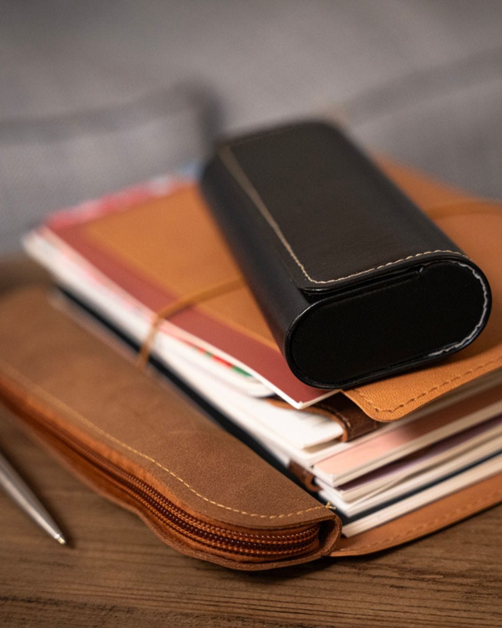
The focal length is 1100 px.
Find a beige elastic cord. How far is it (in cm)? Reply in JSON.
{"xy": [178, 308], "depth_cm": 42.2}
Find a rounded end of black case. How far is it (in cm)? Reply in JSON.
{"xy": [390, 323], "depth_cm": 34.2}
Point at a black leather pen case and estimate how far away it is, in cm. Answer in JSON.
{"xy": [340, 257], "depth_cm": 34.8}
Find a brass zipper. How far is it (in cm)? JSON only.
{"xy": [182, 518], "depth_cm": 34.6}
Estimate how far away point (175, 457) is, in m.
0.362
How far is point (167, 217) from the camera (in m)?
0.501
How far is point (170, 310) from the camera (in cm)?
42.1
